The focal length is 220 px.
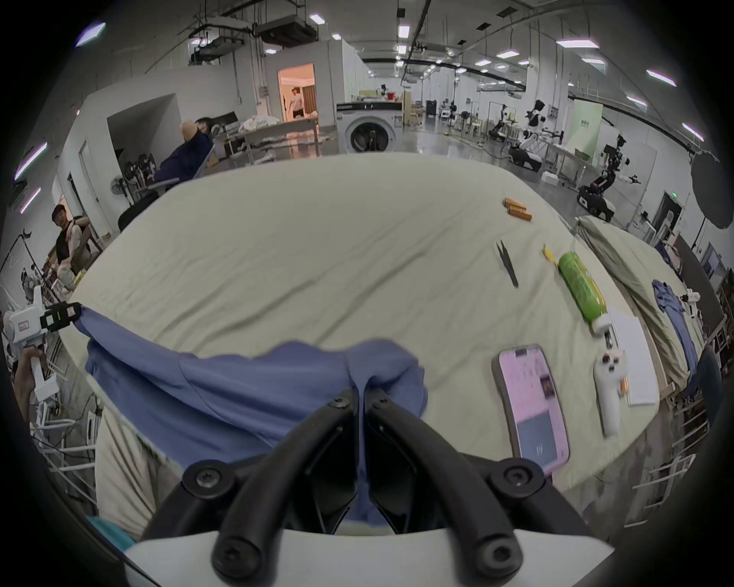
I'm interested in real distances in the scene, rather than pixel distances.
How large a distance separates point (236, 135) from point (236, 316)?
2304mm

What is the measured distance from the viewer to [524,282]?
1.051 ft

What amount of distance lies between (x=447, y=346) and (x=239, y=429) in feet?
0.799

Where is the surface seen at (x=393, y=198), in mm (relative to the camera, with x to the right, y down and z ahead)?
(69, -248, 526)

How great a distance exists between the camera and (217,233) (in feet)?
1.530

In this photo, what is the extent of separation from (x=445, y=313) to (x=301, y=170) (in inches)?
31.06

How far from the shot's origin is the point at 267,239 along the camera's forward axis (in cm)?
42.5

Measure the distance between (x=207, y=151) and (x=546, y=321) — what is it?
2167mm

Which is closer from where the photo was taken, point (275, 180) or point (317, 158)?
point (275, 180)

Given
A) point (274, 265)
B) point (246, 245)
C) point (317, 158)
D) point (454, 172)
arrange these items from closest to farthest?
point (274, 265)
point (246, 245)
point (454, 172)
point (317, 158)

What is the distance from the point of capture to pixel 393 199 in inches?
20.44

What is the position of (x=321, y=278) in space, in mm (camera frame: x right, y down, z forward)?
(-73, -25, 340)

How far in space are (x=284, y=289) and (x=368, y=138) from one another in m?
2.058

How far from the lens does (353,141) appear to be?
173.5 cm

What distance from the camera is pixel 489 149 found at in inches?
158.53

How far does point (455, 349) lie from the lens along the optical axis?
251mm

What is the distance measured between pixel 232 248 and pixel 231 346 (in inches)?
9.95

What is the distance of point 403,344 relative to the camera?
260mm

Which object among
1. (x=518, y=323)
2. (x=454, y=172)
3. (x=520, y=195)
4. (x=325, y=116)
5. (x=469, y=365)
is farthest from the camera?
(x=325, y=116)

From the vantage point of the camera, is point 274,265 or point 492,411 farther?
point 274,265

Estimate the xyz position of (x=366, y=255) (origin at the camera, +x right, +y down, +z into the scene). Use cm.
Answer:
(-0.2, -6.7, 37.3)

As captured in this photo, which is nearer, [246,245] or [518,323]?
[518,323]

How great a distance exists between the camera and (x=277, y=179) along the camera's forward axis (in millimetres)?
703
